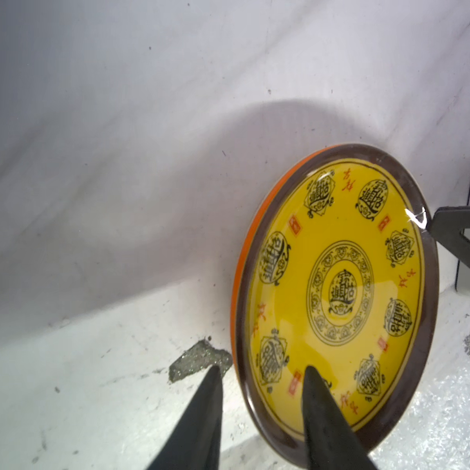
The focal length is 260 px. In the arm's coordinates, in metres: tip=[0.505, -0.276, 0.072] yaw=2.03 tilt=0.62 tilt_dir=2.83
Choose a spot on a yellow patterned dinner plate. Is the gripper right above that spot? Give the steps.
Yellow patterned dinner plate: pixel (336, 286)
Going straight down, the gripper lands at: (249, 357)
Gap right in the picture ≈ 0.060 m
Gap up in the picture ≈ 0.019 m
Picture right, in the arm's axes = (cos(yaw), sin(yaw)) = (cos(2.03), sin(2.03)) = (-0.443, 0.896)
Picture up, in the arm's axes = (-sin(yaw), cos(yaw)) = (-0.896, -0.443)
Move = gap right × picture right + gap up × picture up = 0.060 × (-0.443, 0.896) + 0.019 × (-0.896, -0.443) = (-0.044, 0.045) m
Target = tip + move = (0.505, -0.276) + (-0.044, 0.045) = (0.461, -0.231) m
Distance to move = √((-0.044)² + 0.045²) = 0.063 m
Lined up (within 0.02 m)? 0.063 ≥ 0.02, so no
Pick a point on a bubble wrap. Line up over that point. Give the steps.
Bubble wrap: pixel (453, 431)
Going straight down, the gripper lands at: (249, 357)
Gap right in the picture ≈ 0.215 m
Gap up in the picture ≈ -0.127 m
Picture right, in the arm's axes = (cos(yaw), sin(yaw)) = (cos(2.03), sin(2.03)) = (-0.443, 0.896)
Picture up, in the arm's axes = (-sin(yaw), cos(yaw)) = (-0.896, -0.443)
Move = gap right × picture right + gap up × picture up = 0.215 × (-0.443, 0.896) + (-0.127) × (-0.896, -0.443) = (0.019, 0.249) m
Target = tip + move = (0.505, -0.276) + (0.019, 0.249) = (0.524, -0.027) m
Distance to move = √(0.019² + 0.249²) = 0.250 m
Lined up to begin with (within 0.02 m)? 0.250 ≥ 0.02, so no
